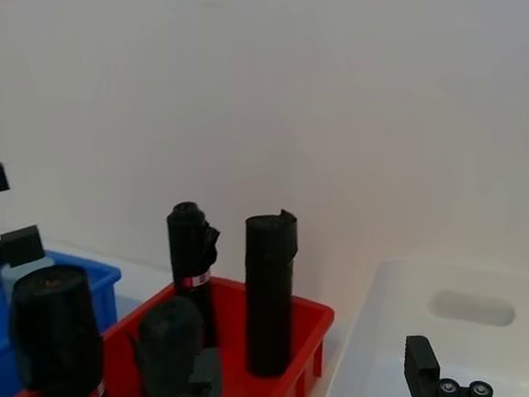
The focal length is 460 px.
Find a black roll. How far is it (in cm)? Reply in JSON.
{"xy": [270, 233], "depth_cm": 40.1}
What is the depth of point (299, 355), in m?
0.386
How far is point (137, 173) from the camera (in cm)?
61.8
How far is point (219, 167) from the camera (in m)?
0.567
